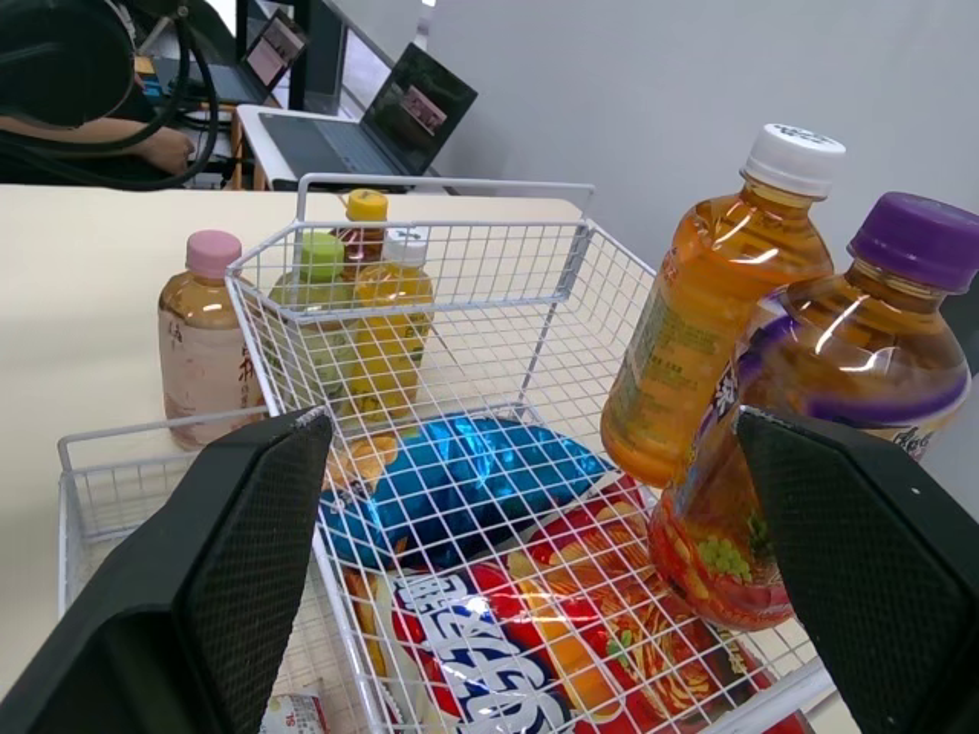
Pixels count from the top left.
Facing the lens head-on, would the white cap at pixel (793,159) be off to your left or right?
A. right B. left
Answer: B
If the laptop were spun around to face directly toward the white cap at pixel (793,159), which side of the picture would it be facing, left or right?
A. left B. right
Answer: B
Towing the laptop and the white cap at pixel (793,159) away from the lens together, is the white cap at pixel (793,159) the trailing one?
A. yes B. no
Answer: A
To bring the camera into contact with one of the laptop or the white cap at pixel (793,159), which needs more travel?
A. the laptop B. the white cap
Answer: A
